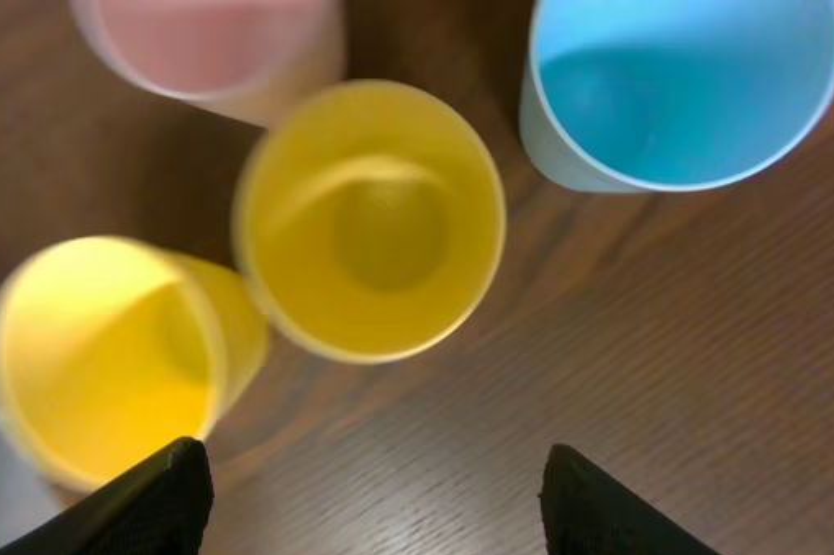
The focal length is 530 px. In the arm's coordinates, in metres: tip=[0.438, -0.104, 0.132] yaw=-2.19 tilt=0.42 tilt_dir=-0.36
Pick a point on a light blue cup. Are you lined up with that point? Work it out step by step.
Light blue cup: at (685, 82)
Spot straight below the gripper: (407, 364)
Gap right in the picture ≈ 0.101 m
Gap up in the picture ≈ 0.108 m
Picture right, in the arm's axes = (cos(yaw), sin(yaw)) = (cos(-2.19), sin(-2.19)) = (-0.580, -0.814)
Picture up, in the arm's axes = (-sin(yaw), cos(yaw)) = (0.814, -0.580)
Move = gap right × picture right + gap up × picture up = 0.101 × (-0.580, -0.814) + 0.108 × (0.814, -0.580) = (0.029, -0.145) m
Goal = tip + move = (0.438, -0.104) + (0.029, -0.145) = (0.467, -0.249) m
Distance to move = √(0.029² + (-0.145)²) = 0.148 m
Lined up (within 0.02 m)? 0.148 ≥ 0.02, so no
